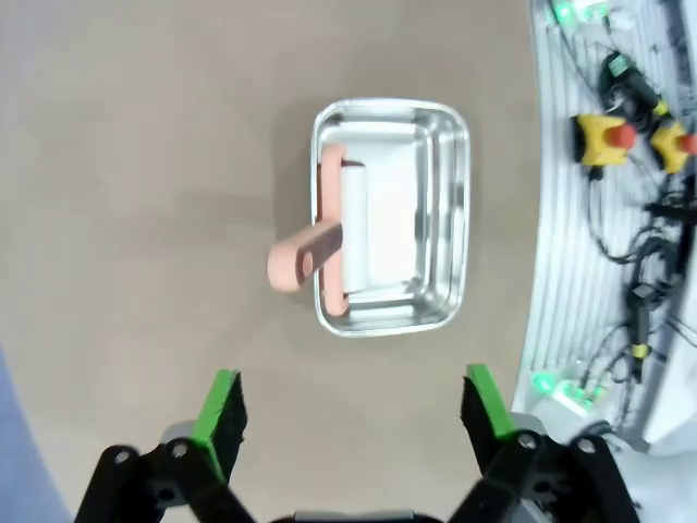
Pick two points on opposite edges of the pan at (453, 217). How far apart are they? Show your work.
True size: about 18.7 cm
Edge pixels: (389, 98), (389, 335)
Apparent size = 335 - 98 = 237 px
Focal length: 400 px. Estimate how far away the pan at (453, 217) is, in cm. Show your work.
Distance = focal length * true size / apparent size = 400 * 18.7 / 237 = 31.6 cm
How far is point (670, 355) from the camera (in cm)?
69.3
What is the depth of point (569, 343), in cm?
63.0
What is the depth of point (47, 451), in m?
0.336
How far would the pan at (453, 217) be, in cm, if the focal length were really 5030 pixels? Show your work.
Distance = focal length * true size / apparent size = 5030 * 18.7 / 237 = 396.9 cm
